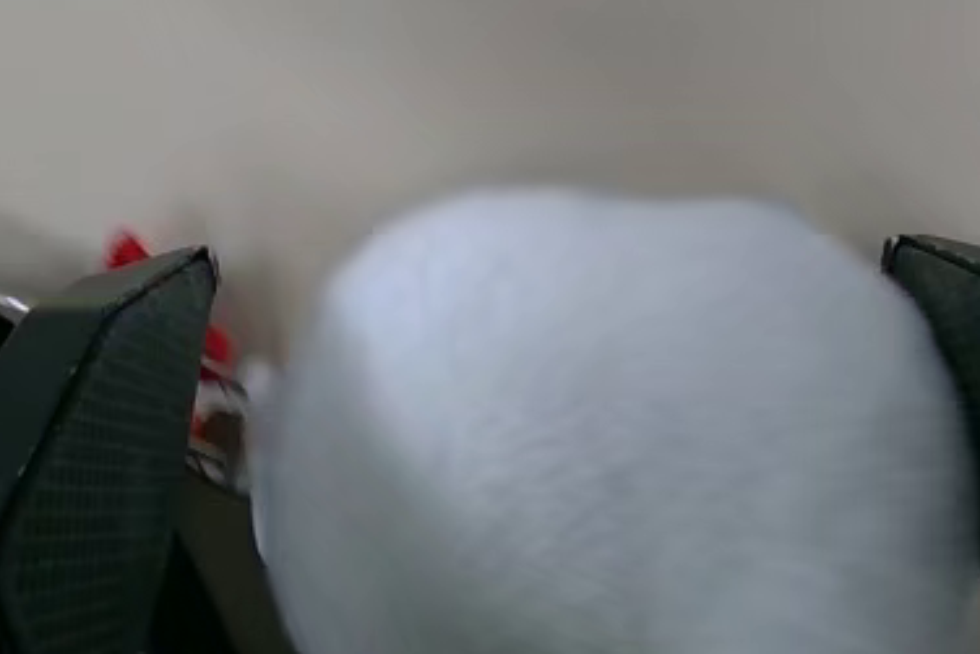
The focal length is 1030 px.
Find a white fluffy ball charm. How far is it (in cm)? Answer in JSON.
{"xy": [616, 480], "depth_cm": 7.8}
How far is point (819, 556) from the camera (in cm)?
7.7
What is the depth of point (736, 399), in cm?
7.9
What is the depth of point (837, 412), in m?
0.080
